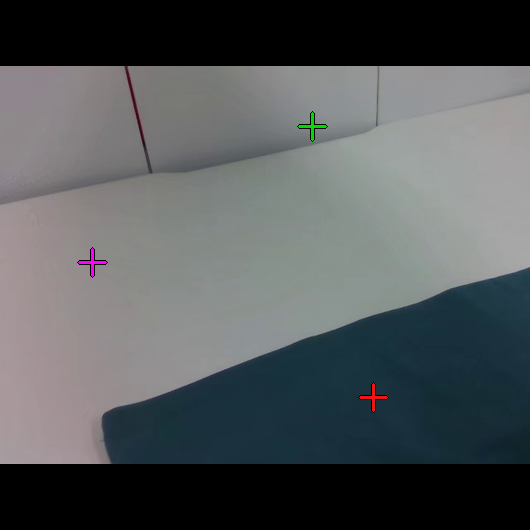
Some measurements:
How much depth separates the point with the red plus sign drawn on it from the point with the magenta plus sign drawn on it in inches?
I'd say 8.5 inches.
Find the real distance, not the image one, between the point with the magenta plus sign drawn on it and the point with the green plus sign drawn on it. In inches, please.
Roughly 17.5 inches.
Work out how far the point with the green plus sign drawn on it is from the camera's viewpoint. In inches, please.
It's about 33.3 inches away.
